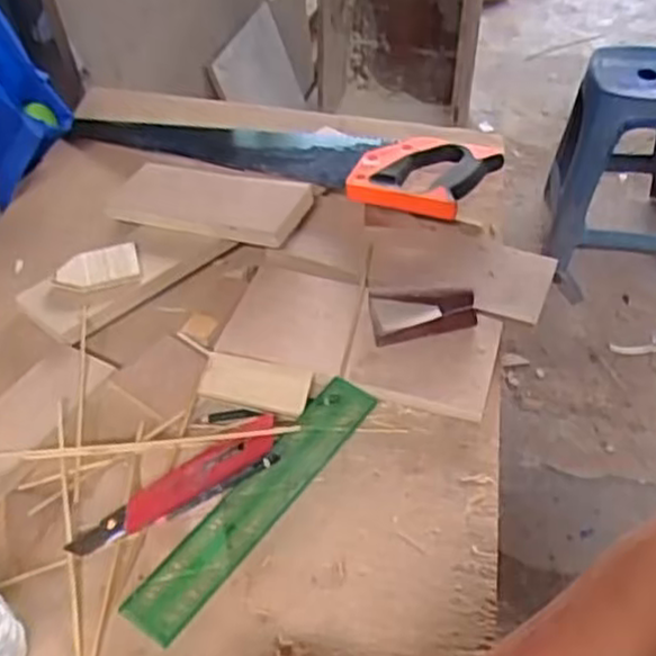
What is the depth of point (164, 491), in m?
0.611
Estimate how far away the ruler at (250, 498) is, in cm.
64.1
